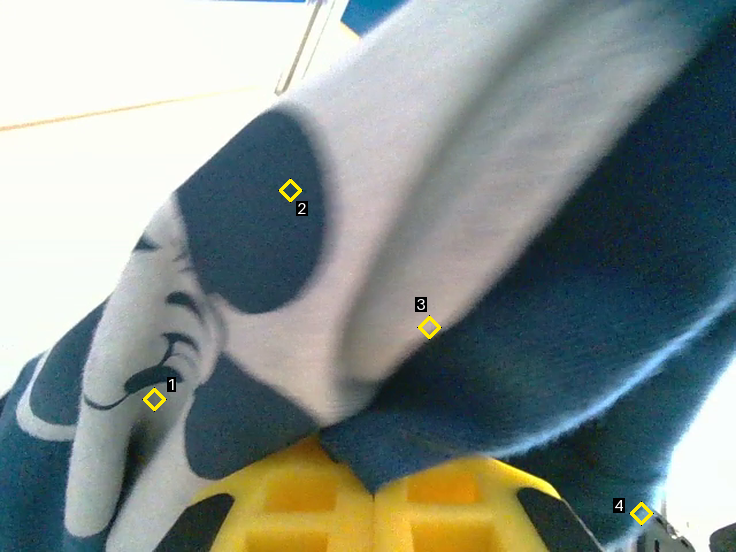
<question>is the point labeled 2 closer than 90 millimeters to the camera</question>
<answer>Yes.</answer>
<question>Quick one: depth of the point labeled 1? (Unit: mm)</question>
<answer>Maybe 87 millimeters.</answer>
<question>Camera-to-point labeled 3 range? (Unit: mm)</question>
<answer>Close to 66 millimeters.</answer>
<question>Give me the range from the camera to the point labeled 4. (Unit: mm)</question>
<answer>88 millimeters from the camera.</answer>
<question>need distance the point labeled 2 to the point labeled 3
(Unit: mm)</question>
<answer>My estimate is 28 millimeters.</answer>
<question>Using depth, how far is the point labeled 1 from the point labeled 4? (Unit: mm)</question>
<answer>Close to 98 millimeters.</answer>
